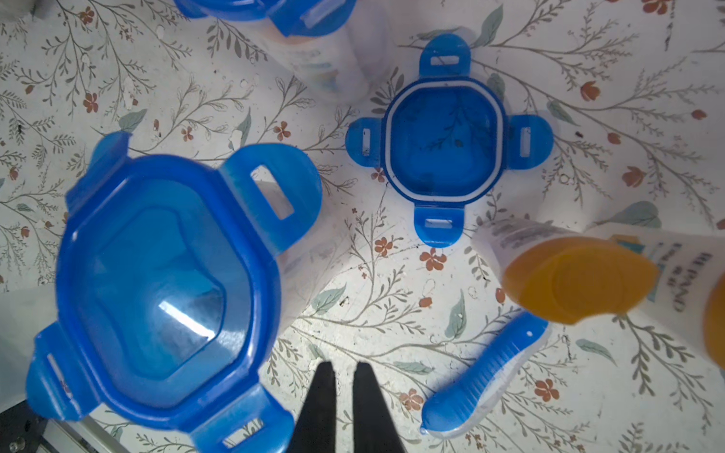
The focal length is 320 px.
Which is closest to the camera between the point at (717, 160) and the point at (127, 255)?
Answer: point at (127, 255)
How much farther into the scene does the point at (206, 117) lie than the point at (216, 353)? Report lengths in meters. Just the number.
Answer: 0.155
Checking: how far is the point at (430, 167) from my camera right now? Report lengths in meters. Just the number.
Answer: 0.227
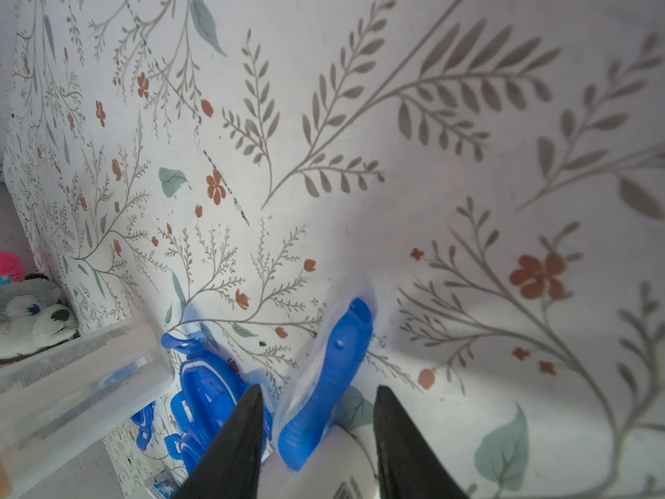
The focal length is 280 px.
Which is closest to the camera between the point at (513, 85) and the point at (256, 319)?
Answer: point at (513, 85)
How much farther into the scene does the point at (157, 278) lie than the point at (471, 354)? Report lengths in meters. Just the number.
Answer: 0.121
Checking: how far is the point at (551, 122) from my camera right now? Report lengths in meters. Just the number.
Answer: 0.071
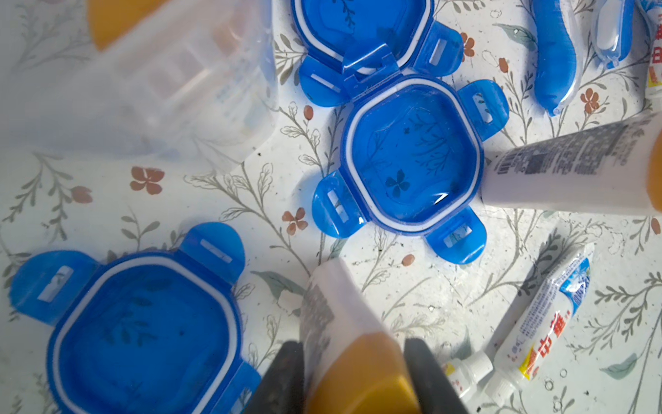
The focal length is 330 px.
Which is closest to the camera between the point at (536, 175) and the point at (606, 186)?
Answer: point at (606, 186)
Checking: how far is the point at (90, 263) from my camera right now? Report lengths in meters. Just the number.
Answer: 0.175
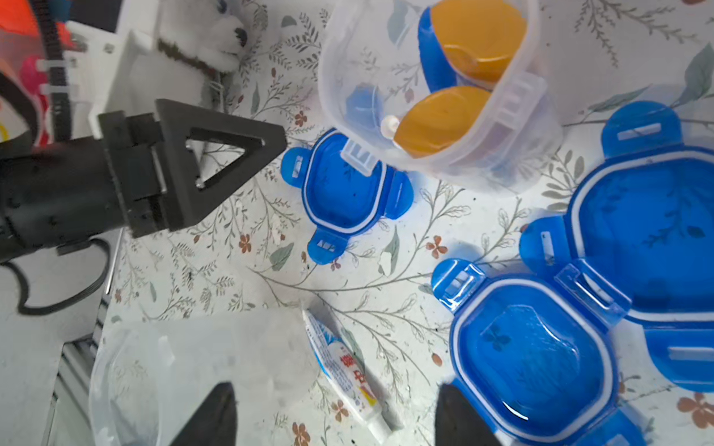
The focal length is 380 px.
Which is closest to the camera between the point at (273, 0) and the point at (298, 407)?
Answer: point at (298, 407)
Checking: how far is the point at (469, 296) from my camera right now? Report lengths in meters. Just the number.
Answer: 0.250
